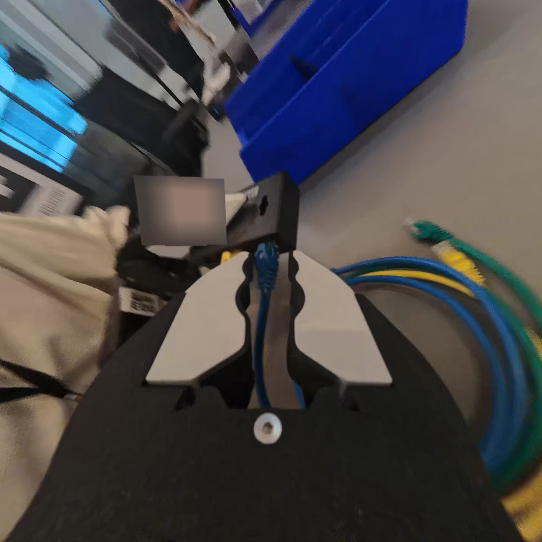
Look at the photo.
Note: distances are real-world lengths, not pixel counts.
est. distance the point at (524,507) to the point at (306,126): 35 cm
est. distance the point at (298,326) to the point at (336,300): 2 cm
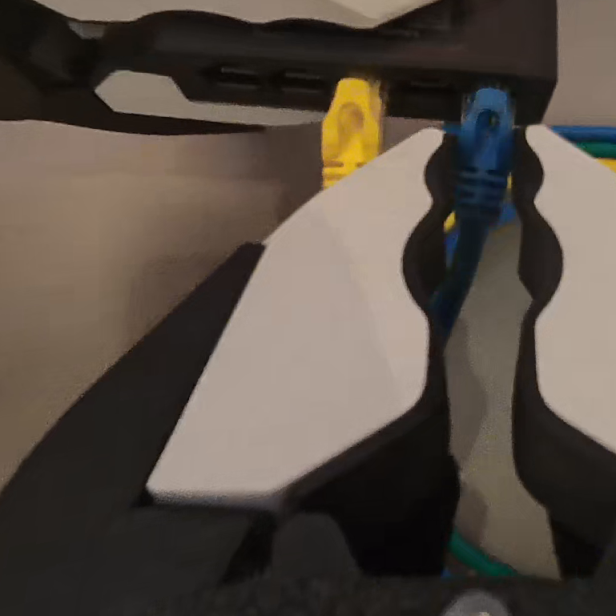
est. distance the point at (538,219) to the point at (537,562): 16 cm
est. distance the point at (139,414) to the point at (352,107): 8 cm
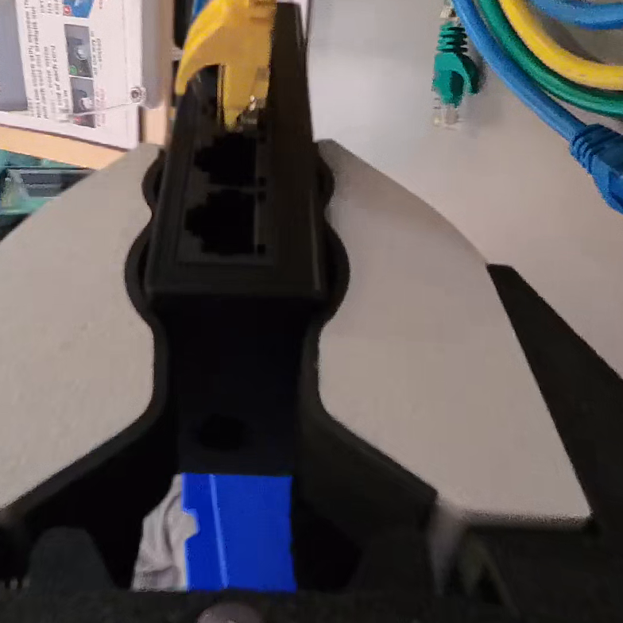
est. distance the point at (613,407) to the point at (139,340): 6 cm
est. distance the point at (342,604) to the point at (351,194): 7 cm
